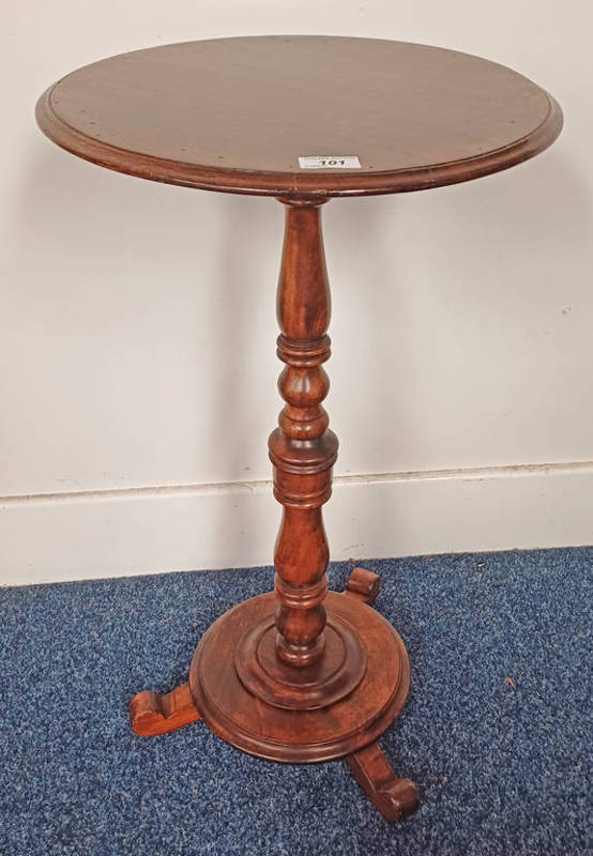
In reality, the table leg at (302,627) is 0.9 ft wide.
The estimated length of the circular table top at (302,117) is 1.4 ft.
Edge to edge, the circular base platform at (299,724) spans 0.7 ft.
The scene depth at the table leg at (302,627) is 4.9 ft.
The carved foot at (383,783) has a width of 0.1 ft.
